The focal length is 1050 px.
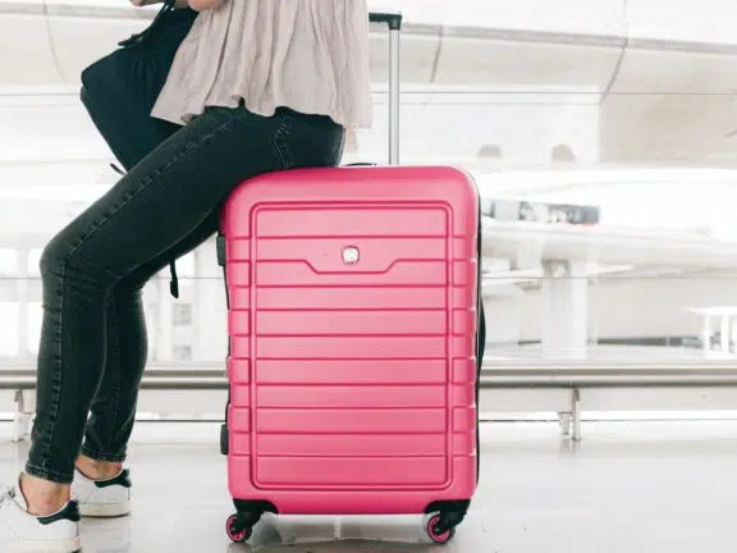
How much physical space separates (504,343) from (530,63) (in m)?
0.80

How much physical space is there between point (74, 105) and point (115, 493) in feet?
5.11

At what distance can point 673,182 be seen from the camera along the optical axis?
9.74 feet

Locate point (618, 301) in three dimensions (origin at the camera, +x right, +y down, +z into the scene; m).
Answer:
(0.71, 0.07, 2.97)

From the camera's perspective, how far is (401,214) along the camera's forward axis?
1510 millimetres

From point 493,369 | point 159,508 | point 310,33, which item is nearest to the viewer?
point 310,33

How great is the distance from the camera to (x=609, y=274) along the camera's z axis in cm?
297

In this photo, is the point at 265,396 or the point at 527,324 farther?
the point at 527,324

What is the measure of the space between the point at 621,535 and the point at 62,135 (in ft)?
6.71

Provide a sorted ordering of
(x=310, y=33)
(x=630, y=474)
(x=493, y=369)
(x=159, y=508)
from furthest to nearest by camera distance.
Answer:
1. (x=493, y=369)
2. (x=630, y=474)
3. (x=159, y=508)
4. (x=310, y=33)

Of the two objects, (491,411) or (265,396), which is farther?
(491,411)

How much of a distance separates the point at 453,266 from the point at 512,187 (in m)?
1.51

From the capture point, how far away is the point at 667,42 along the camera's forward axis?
2939mm

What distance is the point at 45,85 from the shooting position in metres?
2.99

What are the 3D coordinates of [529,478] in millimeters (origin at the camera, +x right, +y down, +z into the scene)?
(326, 409, 2125)

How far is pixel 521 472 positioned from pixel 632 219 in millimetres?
1043

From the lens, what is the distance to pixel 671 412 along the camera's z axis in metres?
3.01

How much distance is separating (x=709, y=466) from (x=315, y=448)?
112 cm

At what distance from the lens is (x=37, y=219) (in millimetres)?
3009

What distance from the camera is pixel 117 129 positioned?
5.32 ft

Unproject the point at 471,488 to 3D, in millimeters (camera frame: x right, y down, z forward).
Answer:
(151, 311, 1538)

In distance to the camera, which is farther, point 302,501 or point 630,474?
point 630,474

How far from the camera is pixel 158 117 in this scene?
60.6 inches
